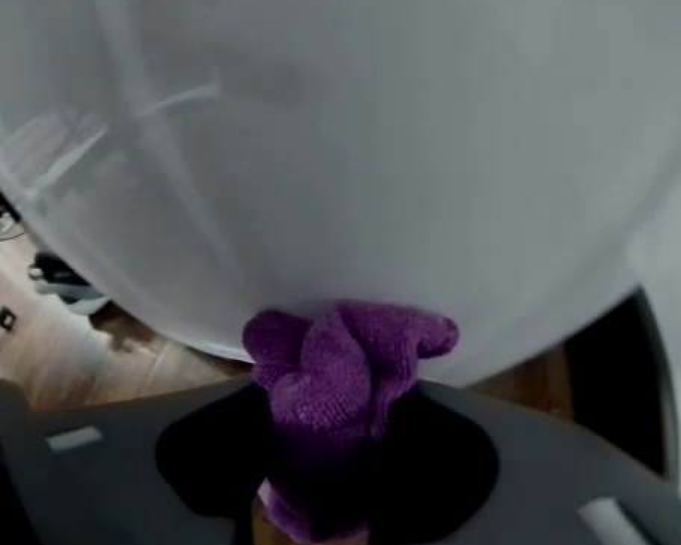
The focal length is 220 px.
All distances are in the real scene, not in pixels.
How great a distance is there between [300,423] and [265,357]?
1.11 inches

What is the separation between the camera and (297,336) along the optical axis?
91mm

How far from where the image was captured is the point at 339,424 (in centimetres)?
6.6

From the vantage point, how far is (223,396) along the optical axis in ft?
0.21

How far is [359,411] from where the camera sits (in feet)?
0.23

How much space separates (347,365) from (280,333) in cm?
3.3

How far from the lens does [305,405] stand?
0.07 metres

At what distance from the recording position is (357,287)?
0.10 m

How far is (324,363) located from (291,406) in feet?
0.06

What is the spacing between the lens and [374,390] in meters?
0.07

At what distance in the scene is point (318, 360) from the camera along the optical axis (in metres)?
0.07

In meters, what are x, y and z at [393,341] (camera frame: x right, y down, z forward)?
(0.018, 0.024, 0.076)

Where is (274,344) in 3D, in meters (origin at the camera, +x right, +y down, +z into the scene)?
(-0.026, 0.028, 0.085)

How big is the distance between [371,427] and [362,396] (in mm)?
15

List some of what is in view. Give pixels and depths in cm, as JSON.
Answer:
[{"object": "bunched purple cloth", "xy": [342, 372], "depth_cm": 6.9}]
